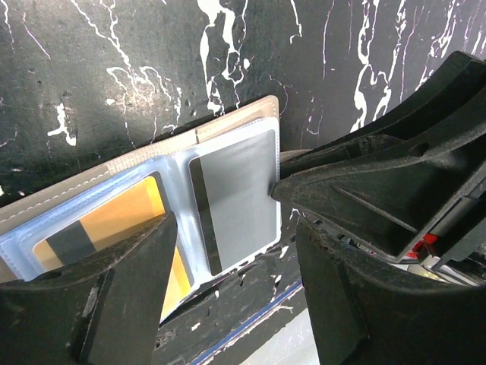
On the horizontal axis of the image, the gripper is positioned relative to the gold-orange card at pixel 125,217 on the right.
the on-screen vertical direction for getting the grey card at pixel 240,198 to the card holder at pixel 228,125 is up
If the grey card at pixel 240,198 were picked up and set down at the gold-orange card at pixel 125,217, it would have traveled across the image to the left.
